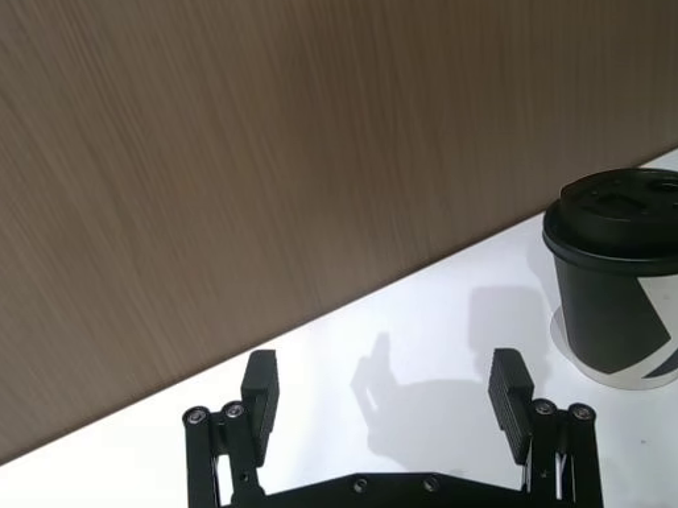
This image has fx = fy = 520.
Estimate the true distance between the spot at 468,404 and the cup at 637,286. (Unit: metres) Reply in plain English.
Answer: About 0.109 meters apart.
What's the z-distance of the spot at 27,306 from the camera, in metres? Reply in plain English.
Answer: Estimated at 0.331 meters.
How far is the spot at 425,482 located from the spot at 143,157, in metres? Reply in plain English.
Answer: Just about 0.272 meters.
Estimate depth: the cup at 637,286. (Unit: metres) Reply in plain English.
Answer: Roughly 0.231 meters from the viewpoint.
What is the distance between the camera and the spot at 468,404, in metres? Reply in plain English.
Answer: About 0.285 meters.
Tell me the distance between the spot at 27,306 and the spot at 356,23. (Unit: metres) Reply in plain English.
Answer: Estimated: 0.278 meters.
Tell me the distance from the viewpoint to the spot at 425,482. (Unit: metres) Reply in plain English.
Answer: Approximately 0.117 meters.
